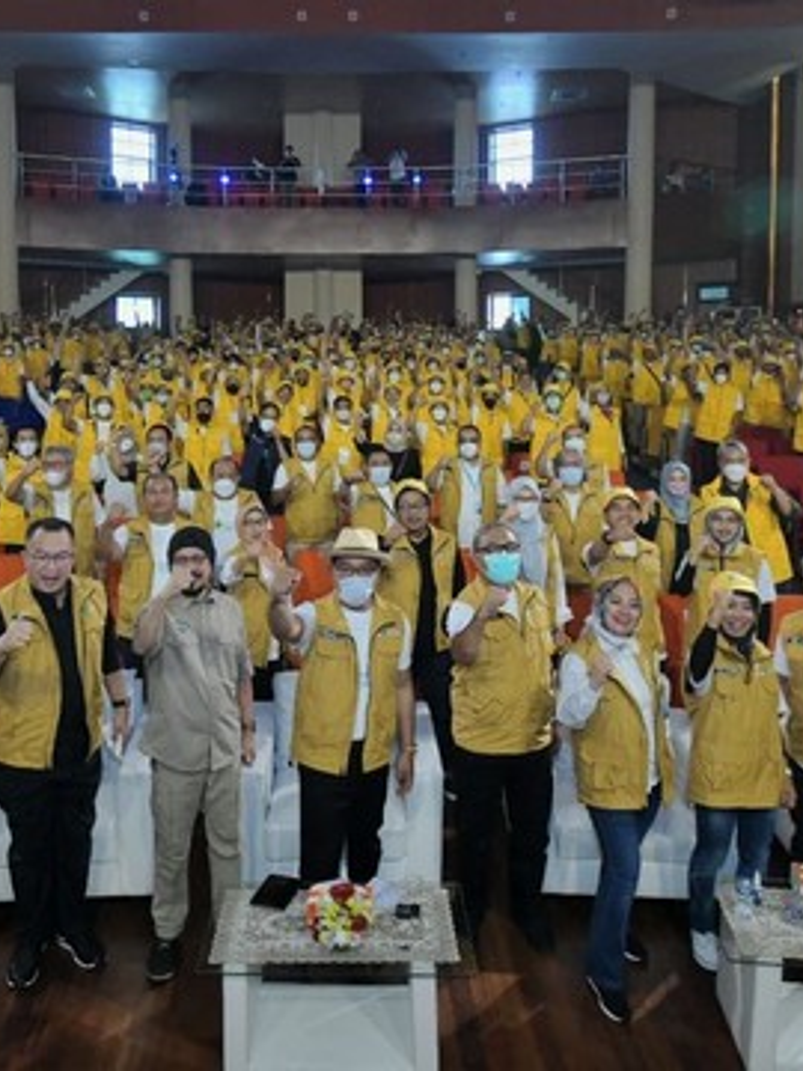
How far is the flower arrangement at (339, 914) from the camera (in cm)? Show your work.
Edge pixels: (303, 914), (375, 914)
Actual size ≈ 22.4 cm
Apparent size = 375 − 303 = 72 px
Focal length ≈ 1260 px
Distance from the camera = focal length × actual size / apparent size = 1260 × 22.4 / 72 = 392.0 cm
